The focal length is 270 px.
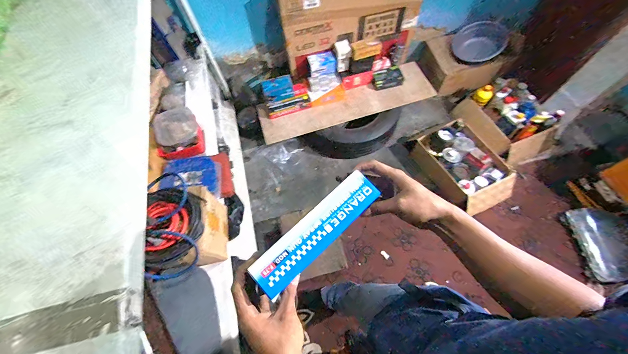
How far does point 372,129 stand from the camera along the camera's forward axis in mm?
1691

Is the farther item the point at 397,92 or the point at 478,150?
the point at 397,92

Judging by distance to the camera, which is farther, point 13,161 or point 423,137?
point 423,137

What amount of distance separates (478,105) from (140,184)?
70.89 inches

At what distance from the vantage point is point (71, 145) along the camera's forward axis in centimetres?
55.6

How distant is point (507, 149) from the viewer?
160.1cm

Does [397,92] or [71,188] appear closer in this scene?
[71,188]

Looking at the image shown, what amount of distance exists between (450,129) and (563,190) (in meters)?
0.668

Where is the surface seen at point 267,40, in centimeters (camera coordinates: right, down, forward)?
(-26.6, -77.5, 151.0)

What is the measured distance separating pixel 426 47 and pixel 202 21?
4.319 ft

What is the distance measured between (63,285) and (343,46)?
1474 millimetres

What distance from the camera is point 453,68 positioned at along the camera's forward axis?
1722 mm

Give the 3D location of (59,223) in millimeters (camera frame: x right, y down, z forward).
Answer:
(-475, 86, 495)

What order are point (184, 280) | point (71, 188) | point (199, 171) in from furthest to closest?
point (199, 171) → point (184, 280) → point (71, 188)

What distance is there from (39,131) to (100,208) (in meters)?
0.243

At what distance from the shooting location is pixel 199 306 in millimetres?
752

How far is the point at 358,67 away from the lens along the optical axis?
5.029 ft

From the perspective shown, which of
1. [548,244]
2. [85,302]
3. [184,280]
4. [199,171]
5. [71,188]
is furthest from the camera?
[548,244]

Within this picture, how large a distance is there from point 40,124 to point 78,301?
0.413 metres

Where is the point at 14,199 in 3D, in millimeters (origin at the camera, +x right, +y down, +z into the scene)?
(-576, 44, 510)

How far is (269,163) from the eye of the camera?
1699 millimetres

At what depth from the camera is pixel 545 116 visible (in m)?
1.454

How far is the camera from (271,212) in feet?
5.137
